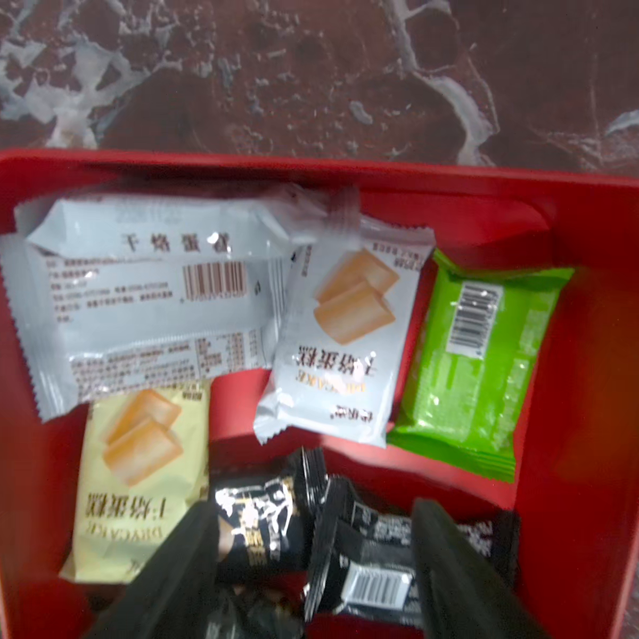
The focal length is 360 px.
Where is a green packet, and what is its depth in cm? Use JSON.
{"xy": [490, 311], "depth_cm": 13.4}
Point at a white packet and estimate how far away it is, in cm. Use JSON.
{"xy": [351, 287], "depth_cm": 13.3}
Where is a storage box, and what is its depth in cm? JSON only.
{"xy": [614, 227], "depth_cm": 10.7}
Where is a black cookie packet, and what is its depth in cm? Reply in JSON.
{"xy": [266, 507], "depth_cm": 14.6}
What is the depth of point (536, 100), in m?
0.136
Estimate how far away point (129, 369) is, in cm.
12.4
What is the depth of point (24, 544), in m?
0.115
